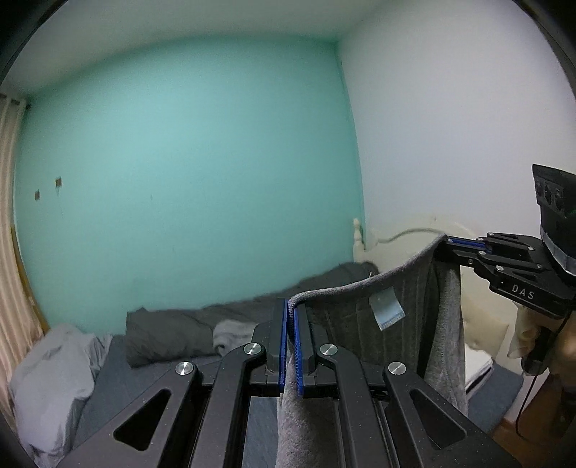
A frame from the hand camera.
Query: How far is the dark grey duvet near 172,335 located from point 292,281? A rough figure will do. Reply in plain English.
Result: The estimated distance from point 292,281 to the dark grey duvet near 172,335 is 3 ft.
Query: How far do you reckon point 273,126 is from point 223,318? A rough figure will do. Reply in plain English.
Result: The 3D distance between point 273,126 and point 223,318 comes to 4 ft.
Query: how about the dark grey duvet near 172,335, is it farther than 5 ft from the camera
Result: no
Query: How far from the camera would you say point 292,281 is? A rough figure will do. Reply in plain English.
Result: The distance from the camera to point 292,281 is 5 ft.
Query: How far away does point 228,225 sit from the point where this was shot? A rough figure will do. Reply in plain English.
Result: The z-distance from the camera to point 228,225 is 4 ft.
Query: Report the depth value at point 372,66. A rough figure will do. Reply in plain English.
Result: The z-distance from the camera to point 372,66 is 4 ft.
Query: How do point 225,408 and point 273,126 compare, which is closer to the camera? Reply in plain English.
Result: Of point 225,408 and point 273,126, nearest the camera position is point 225,408.
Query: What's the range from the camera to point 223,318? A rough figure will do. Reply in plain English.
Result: Point 223,318 is at a depth of 4 ft.
